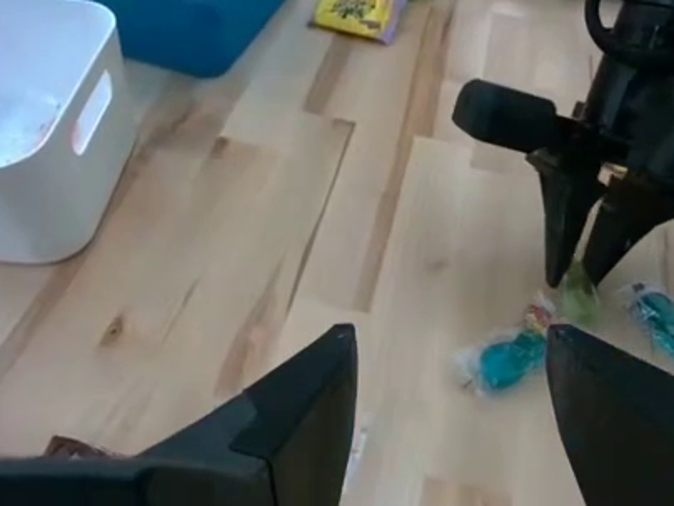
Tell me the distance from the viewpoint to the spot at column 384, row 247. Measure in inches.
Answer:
13.2
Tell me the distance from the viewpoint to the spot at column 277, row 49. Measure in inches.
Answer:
17.7
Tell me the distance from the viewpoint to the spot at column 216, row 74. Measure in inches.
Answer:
16.6
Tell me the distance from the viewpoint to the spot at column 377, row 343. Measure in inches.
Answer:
11.7
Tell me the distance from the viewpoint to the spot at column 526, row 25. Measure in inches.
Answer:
19.4
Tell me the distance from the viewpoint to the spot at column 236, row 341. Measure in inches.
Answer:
11.6
